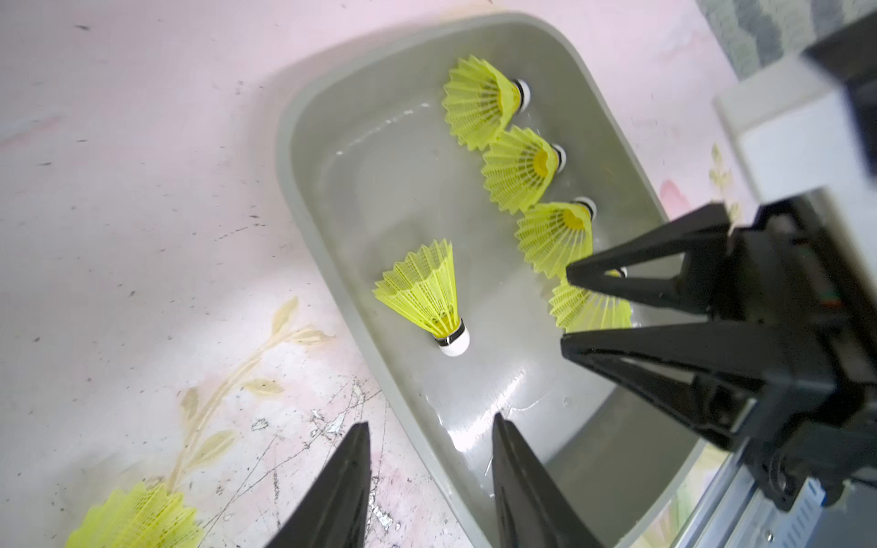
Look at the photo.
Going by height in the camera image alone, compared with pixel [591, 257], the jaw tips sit lower.
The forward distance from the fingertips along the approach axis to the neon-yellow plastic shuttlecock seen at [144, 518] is 3.9 centimeters.
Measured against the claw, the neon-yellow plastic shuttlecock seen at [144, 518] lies left.
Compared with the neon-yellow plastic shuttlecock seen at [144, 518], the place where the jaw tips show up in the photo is higher.
